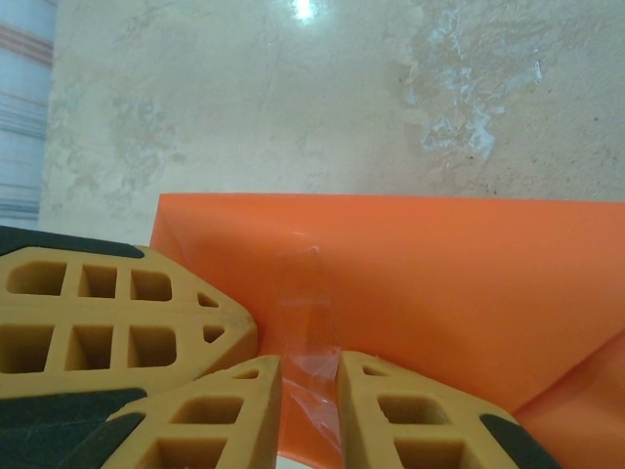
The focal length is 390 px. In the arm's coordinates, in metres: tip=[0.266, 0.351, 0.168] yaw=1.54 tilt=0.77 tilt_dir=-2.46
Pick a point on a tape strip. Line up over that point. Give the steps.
Tape strip: at (305, 293)
Where the gripper would land: (319, 368)
Offset right in the picture ≈ -0.004 m
Offset up in the picture ≈ 0.019 m
Picture right, in the arm's axes = (cos(yaw), sin(yaw)) = (cos(1.54), sin(1.54)) = (0.031, 1.000)
Picture up, in the arm's axes = (-sin(yaw), cos(yaw)) = (-1.000, 0.031)
Move = offset right × picture right + offset up × picture up = -0.004 × (0.031, 1.000) + 0.019 × (-1.000, 0.031) = (-0.019, -0.003) m
Goal = tip + move = (0.266, 0.351) + (-0.019, -0.003) = (0.247, 0.348) m
Distance to move = √((-0.019)² + (-0.003)²) = 0.019 m
Lined up to begin with (within 0.02 m)? 0.019 < 0.02, so yes
